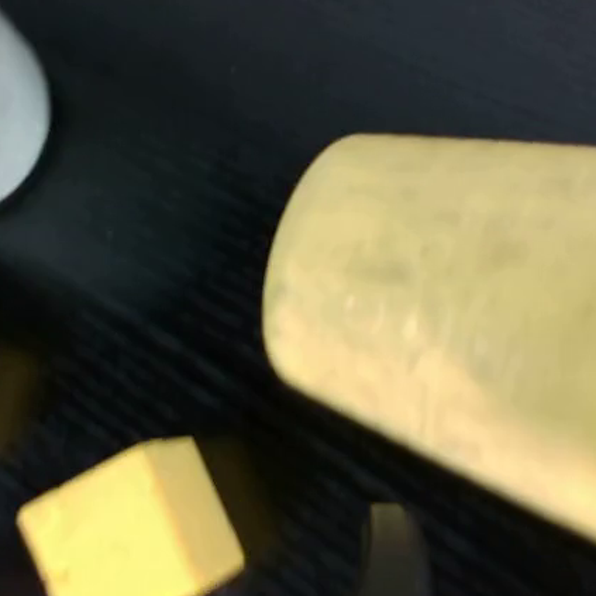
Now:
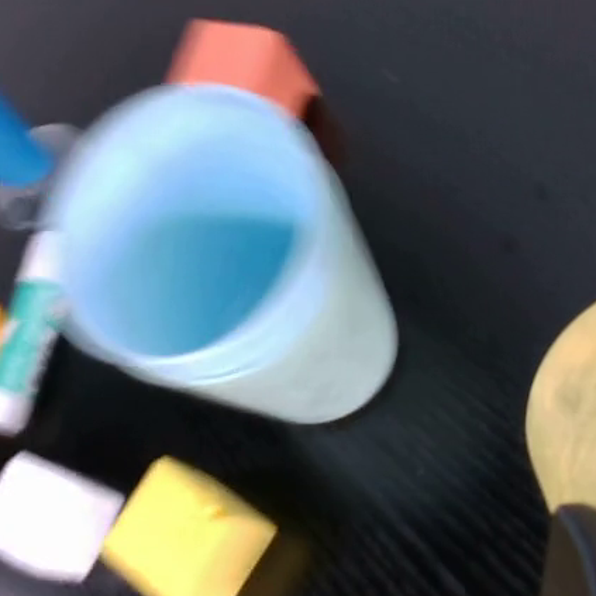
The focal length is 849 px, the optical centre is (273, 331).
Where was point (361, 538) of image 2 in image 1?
[67, 328]
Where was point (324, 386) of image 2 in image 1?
out of view
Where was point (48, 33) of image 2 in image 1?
out of view
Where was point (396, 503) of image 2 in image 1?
[95, 278]
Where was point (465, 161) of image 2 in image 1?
out of view
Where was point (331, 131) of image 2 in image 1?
out of view
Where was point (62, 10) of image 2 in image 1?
out of view
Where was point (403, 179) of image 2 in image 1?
out of view
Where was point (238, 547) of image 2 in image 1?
out of view
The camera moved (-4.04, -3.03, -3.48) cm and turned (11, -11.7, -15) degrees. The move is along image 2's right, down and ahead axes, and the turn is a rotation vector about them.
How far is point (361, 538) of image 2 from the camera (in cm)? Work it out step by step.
In image 1: (67, 328)
Lens distortion: small
With the camera's turn undone = (67, 328) rotated by (-11, 11.7, 15) degrees = (228, 459)
Parallax in x = 228 - 361 = -133 px
Pixels from centre = 228 - 273 = -45 px
Depth = (focal length · move right - pixels from centre · move ahead) / parallax = (849 · (-4.04) - (-45) · (-3.48)) / (-133) = (-3429.96 - 156.6) / (-133) = -3586.56 / (-133) = 27.0 cm
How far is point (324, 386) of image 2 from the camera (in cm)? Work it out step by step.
In image 1: out of view, so can't triangulate
Estimated depth ≈ 24.6 cm
